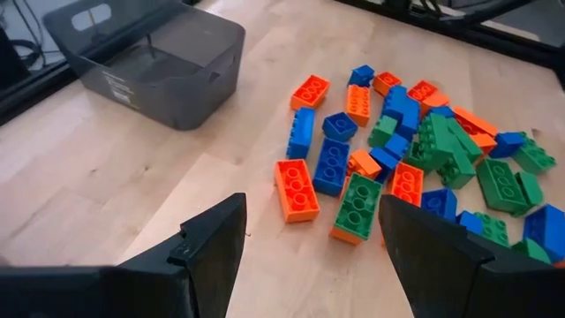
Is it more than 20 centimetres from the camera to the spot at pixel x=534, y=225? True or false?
true
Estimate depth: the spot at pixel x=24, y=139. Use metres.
0.309 metres
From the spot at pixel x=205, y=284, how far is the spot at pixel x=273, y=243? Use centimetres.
21.5 centimetres
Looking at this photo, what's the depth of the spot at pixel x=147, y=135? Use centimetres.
33.7 centimetres
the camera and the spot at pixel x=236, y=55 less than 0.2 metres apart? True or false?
false
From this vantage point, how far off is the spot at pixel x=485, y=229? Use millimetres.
296 millimetres
